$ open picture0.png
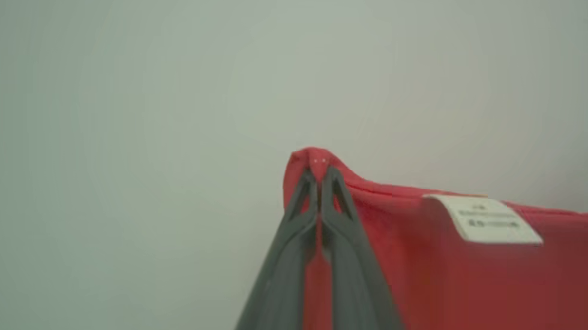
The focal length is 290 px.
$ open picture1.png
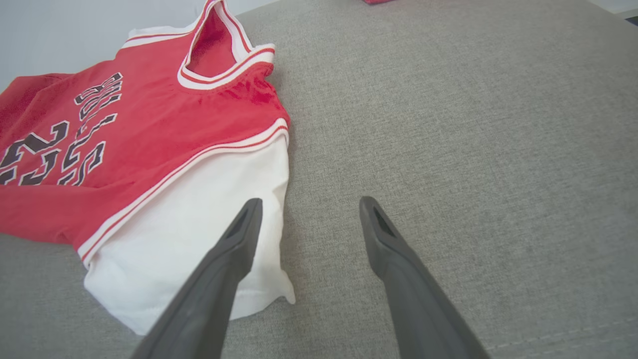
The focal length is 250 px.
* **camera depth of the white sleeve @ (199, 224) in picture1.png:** 5.8 inches.
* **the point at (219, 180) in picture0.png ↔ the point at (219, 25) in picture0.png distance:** 5.7 inches.
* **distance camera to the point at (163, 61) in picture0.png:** 10.1 inches.
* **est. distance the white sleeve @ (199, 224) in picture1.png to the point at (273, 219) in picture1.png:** 1.9 inches.
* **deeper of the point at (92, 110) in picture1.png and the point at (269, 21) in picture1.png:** The point at (269, 21) in picture1.png.
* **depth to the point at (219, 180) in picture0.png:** 11.5 inches.
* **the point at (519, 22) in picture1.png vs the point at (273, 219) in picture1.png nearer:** The point at (273, 219) in picture1.png.
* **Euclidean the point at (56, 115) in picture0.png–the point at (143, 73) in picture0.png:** 3.1 inches.
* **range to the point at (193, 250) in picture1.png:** 5.5 inches.
